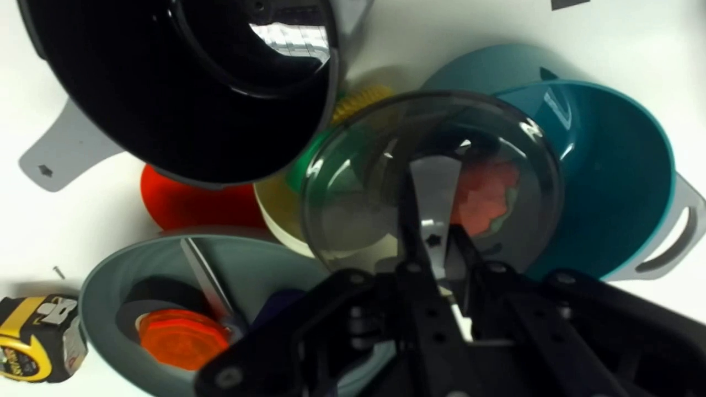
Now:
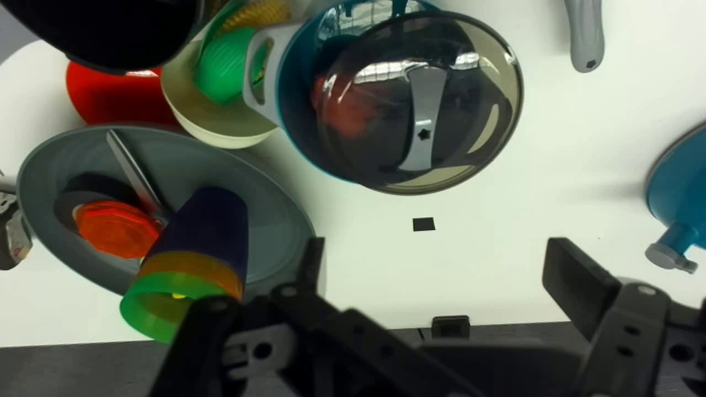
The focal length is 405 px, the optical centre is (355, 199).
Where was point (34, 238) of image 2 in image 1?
[90, 343]
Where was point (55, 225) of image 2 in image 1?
[115, 334]
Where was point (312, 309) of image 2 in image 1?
on the gripper
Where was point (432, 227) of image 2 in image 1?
hidden
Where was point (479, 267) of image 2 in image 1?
hidden
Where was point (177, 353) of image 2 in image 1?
on the gripper
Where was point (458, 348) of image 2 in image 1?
on the gripper
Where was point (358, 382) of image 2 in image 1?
on the gripper
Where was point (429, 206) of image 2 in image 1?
hidden
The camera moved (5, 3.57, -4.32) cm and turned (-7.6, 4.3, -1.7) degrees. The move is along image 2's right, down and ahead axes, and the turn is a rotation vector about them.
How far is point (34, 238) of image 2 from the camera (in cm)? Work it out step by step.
Match in image 1: (90, 343)
Lens distortion: small
Without the rotation = (90, 343) rotated by (7.6, -4.3, 1.7) degrees = (52, 282)
Parallax in y = 282 - 238 = 44 px
Pixels from centre = 282 - 199 = 83 px
Depth = (focal length × move down - pixels from centre × move ahead) / parallax = (405 × 3.57 - 83 × (-4.32)) / 44 = (1445.85 - (-358.56)) / 44 = 1804.41 / 44 = 41.0 cm
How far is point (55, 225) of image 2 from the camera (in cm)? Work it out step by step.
Match in image 1: (115, 334)
Lens distortion: small
Without the rotation = (115, 334) rotated by (7.6, -4.3, 1.7) degrees = (78, 274)
Parallax in y = 274 - 225 = 49 px
Pixels from centre = 274 - 199 = 75 px
Depth = (focal length × move down - pixels from centre × move ahead) / parallax = (405 × 3.57 - 75 × (-4.32)) / 49 = (1445.85 - (-324)) / 49 = 1769.85 / 49 = 36.1 cm
